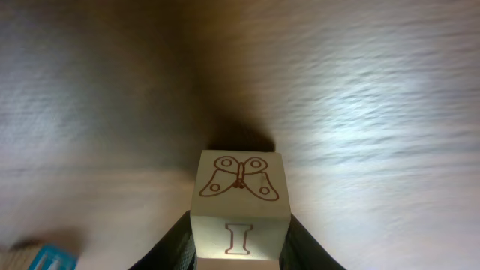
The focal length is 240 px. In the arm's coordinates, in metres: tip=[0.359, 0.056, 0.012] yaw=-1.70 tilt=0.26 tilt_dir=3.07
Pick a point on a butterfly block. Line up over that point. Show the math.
Butterfly block: pixel (241, 214)
Where the gripper would land: (237, 223)
Error right in the image ≈ 0.001 m
Error up in the image ≈ 0.021 m
Image right, in the arm's axes = (cos(yaw), sin(yaw)) = (cos(-1.70), sin(-1.70)) = (-0.129, -0.992)
Image up, in the arm's axes = (-sin(yaw), cos(yaw)) = (0.992, -0.129)
Move = error right · image right + error up · image up = 0.001 · (-0.129, -0.992) + 0.021 · (0.992, -0.129) = (0.021, -0.004) m
Target = tip + move = (0.359, 0.056) + (0.021, -0.004) = (0.380, 0.052) m
Distance to move = √(0.021² + (-0.004)²) = 0.021 m
Lined up before the move (within 0.02 m)? 0.021 ≥ 0.02, so no
